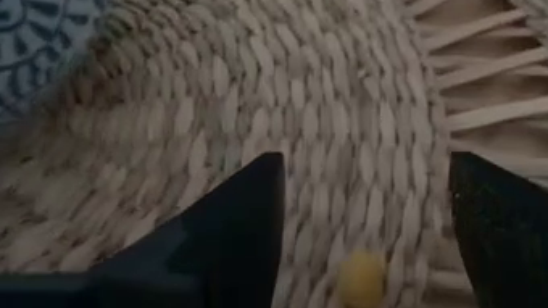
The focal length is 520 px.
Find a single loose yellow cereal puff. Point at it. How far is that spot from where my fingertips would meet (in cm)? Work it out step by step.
Where the fingertips would meet: pixel (374, 181), depth: about 11.0 cm
Single loose yellow cereal puff: pixel (363, 279), depth: about 12.0 cm
Ahead = object depth - fingertip depth = 12.0 - 11.0 = 1.0 cm
Right of the fingertips: about -0.1 cm
Down from the fingertips: about 2.5 cm
Distance = sqrt(ahead^2 + right^2 + down^2) = sqrt(1.0^2 + (-0.1)^2 + 2.5^2) = 2.7 cm
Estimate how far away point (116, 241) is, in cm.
12.6
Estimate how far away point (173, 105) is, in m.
0.149
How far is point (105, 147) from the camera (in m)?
0.141
